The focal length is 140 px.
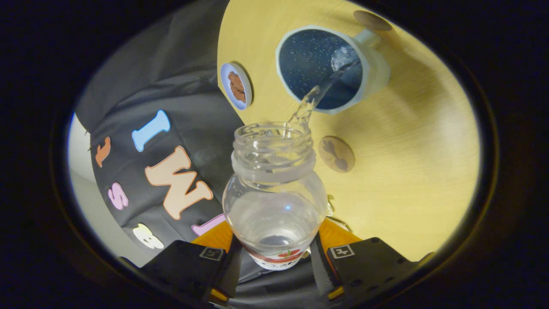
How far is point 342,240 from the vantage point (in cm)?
8.0

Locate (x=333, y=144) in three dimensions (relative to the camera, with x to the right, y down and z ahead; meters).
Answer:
(0.105, -0.034, 0.252)

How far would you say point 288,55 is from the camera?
95mm

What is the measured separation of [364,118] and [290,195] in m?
0.174

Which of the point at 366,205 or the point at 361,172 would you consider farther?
the point at 366,205

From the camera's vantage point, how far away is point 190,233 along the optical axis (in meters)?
0.557

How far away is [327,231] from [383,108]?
0.566 feet

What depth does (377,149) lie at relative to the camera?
0.177 m

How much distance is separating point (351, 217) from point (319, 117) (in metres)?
0.349

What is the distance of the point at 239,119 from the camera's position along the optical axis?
70.0 cm

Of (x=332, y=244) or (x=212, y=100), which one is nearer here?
(x=332, y=244)

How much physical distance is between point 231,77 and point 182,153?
1.610 ft

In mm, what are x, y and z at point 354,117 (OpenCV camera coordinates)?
(115, -73, 180)

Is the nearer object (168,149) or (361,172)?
(361,172)

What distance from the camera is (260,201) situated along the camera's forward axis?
0.075 m

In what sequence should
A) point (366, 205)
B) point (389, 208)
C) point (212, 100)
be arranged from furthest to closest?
1. point (212, 100)
2. point (366, 205)
3. point (389, 208)

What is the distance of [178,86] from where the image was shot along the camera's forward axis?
0.588 meters

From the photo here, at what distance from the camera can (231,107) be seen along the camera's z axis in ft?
2.258

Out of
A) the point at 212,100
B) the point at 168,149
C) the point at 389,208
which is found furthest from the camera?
the point at 212,100

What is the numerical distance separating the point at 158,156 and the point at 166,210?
0.341m

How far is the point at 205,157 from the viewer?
2.092 feet

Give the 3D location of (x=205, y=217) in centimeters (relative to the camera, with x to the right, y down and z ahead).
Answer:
(-37.7, 34.0, 60.3)

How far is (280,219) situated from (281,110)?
12.58 inches
